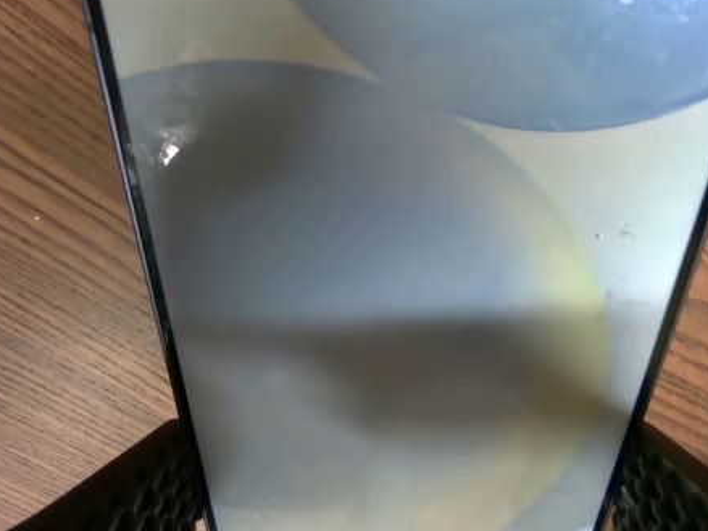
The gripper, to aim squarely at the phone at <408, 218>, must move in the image up.
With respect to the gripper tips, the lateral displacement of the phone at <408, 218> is 0.3 centimeters right.
